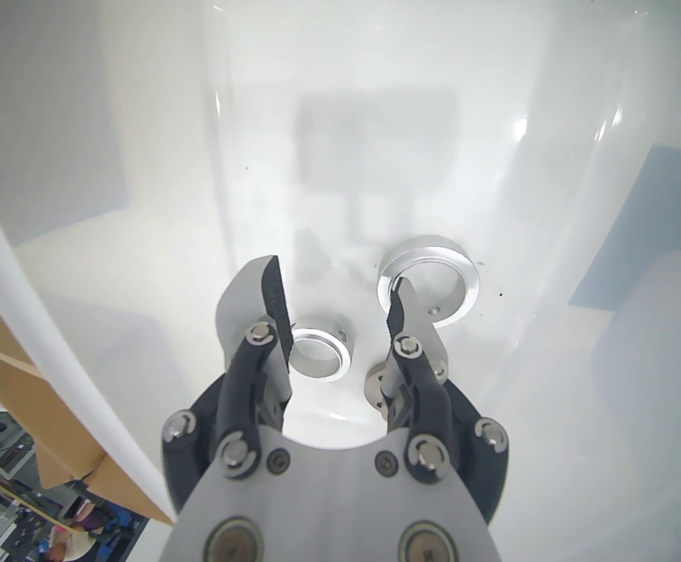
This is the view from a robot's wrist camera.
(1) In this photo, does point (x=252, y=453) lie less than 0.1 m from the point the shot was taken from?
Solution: Yes.
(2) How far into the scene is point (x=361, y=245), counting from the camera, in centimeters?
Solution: 13.9 cm.
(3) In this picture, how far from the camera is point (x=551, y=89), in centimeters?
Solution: 9.1 cm.
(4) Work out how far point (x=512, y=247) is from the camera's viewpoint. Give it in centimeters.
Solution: 12.4 cm.
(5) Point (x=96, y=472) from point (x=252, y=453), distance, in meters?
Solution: 0.519 m.
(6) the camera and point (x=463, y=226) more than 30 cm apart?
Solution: No.
